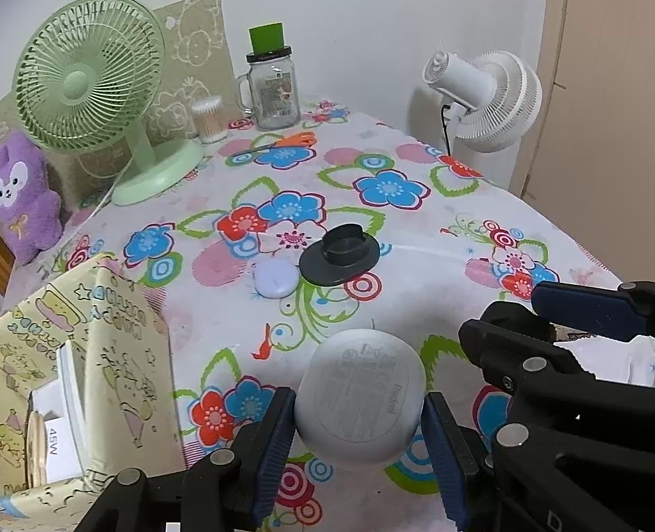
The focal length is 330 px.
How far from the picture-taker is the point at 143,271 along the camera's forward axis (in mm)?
311

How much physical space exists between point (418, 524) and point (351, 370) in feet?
0.40

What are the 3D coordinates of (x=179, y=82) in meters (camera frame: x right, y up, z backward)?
(-0.274, 0.345, -0.484)

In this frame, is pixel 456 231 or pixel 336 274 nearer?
pixel 336 274

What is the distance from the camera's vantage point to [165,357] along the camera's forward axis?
22.1 centimetres

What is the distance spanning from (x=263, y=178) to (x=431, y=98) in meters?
0.66

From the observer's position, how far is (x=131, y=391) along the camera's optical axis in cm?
14.8

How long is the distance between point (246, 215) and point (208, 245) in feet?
0.18

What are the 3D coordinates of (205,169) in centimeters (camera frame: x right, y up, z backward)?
(-18.2, 14.7, -44.8)

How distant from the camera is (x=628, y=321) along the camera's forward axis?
77 mm

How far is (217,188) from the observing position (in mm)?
401

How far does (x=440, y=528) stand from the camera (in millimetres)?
132

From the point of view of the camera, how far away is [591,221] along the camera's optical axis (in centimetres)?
93.3

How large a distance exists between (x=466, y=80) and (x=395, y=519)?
2.525 feet

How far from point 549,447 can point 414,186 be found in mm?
341

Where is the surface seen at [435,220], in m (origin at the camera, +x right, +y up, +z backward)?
(0.106, 0.047, -0.309)

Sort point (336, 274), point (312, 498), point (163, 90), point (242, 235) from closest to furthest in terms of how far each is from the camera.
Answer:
point (312, 498), point (336, 274), point (242, 235), point (163, 90)

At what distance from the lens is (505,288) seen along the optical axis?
0.24 meters

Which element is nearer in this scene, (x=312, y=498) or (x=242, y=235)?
(x=312, y=498)

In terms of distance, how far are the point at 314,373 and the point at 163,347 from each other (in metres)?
0.17

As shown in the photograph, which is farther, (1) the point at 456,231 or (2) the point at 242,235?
(2) the point at 242,235

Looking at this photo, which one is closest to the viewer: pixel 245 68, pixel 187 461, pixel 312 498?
pixel 312 498

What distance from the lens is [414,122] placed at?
832 millimetres
